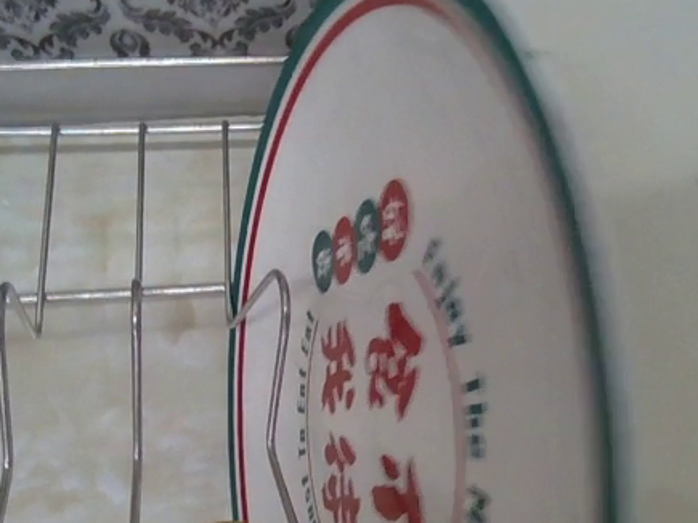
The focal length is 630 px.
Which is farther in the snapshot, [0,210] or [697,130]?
[0,210]

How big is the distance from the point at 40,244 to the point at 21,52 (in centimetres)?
6.7

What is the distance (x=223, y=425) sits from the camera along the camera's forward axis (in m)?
0.226

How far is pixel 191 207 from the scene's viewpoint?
253 millimetres

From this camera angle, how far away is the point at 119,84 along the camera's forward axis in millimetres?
240

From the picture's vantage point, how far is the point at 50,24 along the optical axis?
8.46 inches

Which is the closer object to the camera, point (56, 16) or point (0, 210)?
point (56, 16)

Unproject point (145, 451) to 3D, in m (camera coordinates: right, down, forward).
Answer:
(-0.072, 0.067, 0.222)

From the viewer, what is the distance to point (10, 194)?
0.825 ft

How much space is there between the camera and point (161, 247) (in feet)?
0.811

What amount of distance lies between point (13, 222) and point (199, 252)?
70 mm

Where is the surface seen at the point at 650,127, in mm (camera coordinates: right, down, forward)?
(52, -23, 108)

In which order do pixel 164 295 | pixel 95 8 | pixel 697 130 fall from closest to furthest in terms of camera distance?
1. pixel 697 130
2. pixel 95 8
3. pixel 164 295

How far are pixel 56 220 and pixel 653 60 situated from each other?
21.7 centimetres

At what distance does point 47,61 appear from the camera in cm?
23.0

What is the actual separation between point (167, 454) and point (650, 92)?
190mm

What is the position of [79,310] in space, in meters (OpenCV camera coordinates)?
(-0.099, 0.018, 0.238)

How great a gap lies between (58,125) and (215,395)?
0.390 feet

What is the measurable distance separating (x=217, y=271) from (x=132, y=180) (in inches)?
1.98

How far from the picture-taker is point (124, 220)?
250 millimetres

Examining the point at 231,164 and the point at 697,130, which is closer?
the point at 697,130

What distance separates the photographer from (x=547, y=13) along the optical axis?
134 mm

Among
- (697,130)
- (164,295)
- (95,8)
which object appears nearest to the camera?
(697,130)
